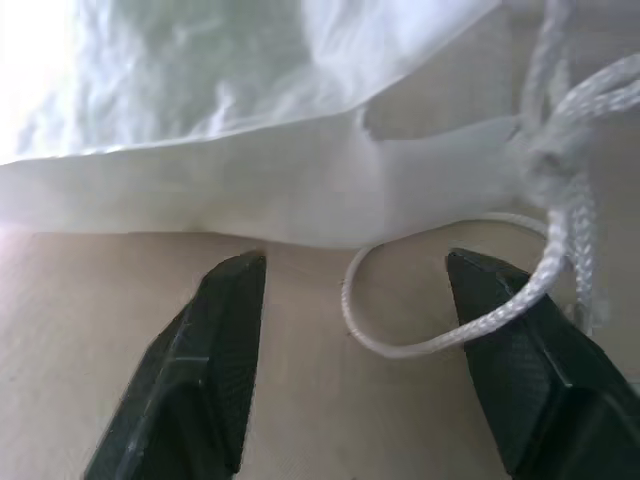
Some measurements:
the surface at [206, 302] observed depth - 0.071 m.
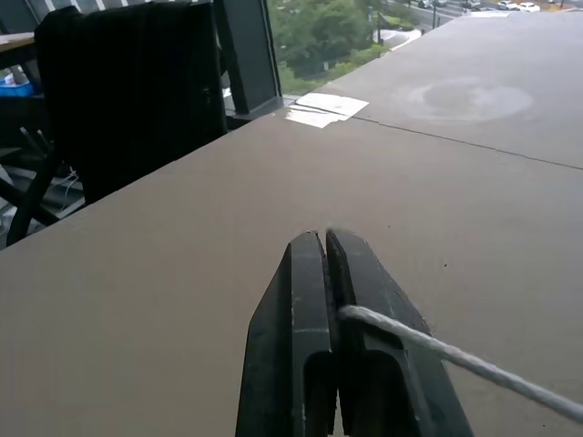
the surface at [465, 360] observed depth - 0.053 m.
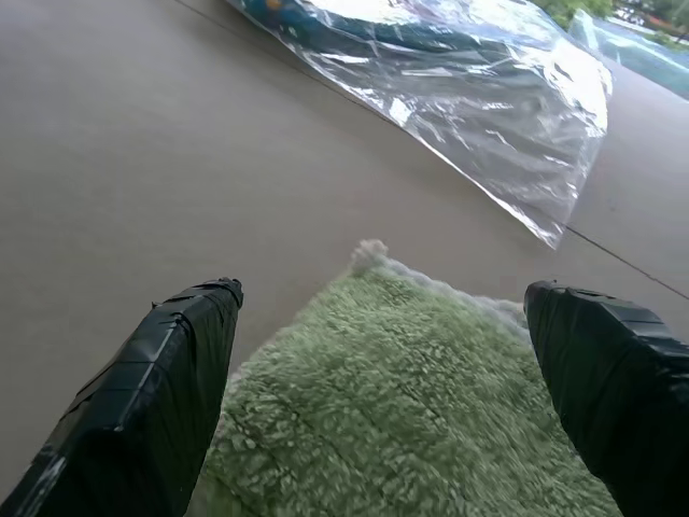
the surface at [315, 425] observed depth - 0.106 m.
